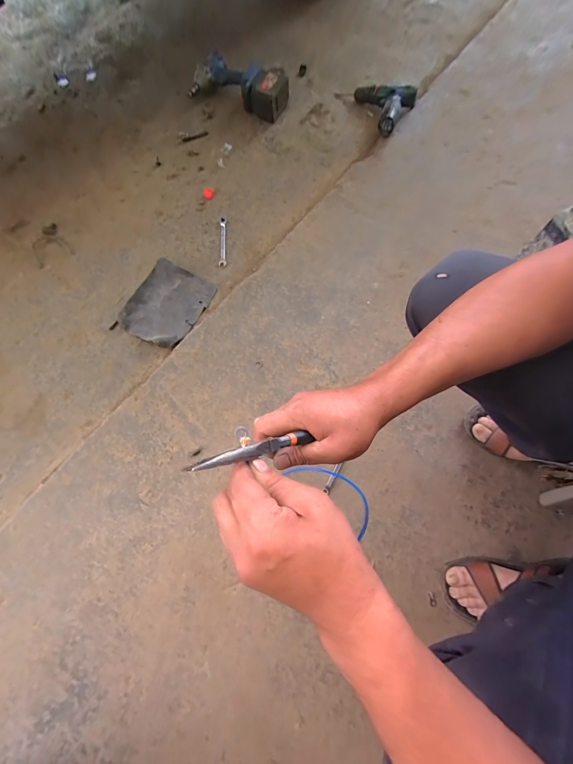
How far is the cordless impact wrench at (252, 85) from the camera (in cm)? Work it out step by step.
Opposite edges: (195, 70), (288, 101)
Physical span across the line of sight ≈ 28.5 cm
Span in the image = √((288 − 195)² + (101 − 70)²) = 98 px
Focal length ≈ 310 px
Distance from the camera = focal length × physical span / span in the image = 310 × 28.5 / 98 = 90.2 cm
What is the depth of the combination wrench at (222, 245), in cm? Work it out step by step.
Opposite edges: (222, 217), (222, 267)
Physical span across the line of sight ≈ 13.3 cm
Span in the image = 267 − 217 = 50 px
Distance from the camera = focal length × physical span / span in the image = 310 × 13.3 / 50 = 82.5 cm
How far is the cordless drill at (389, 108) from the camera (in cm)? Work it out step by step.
Opposite edges: (353, 97), (416, 97)
Physical span across the line of sight ≈ 18.4 cm
Span in the image = 416 − 353 = 63 px
Distance from the camera = focal length × physical span / span in the image = 310 × 18.4 / 63 = 90.5 cm
